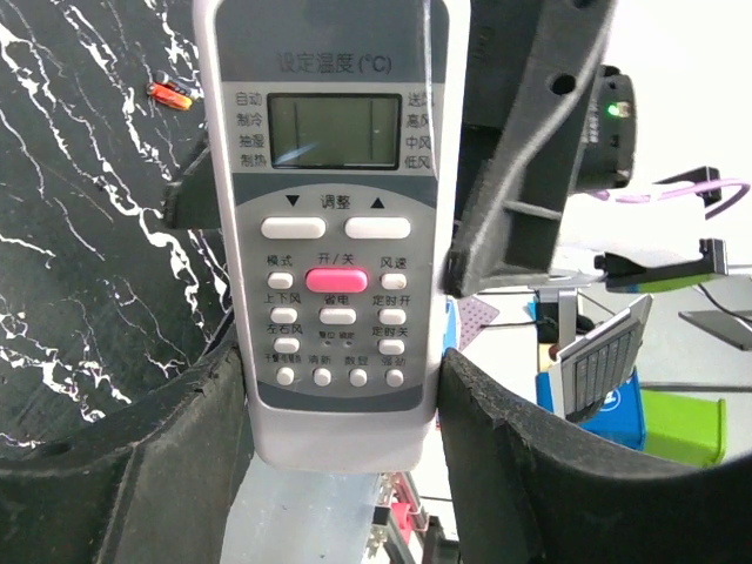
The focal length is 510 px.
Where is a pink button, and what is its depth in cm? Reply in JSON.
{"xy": [327, 281], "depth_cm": 11.1}
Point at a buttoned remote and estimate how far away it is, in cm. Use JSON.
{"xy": [334, 73], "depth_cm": 8.9}
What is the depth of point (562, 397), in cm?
93.1
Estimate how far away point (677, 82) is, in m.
0.639
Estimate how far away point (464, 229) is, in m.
0.123
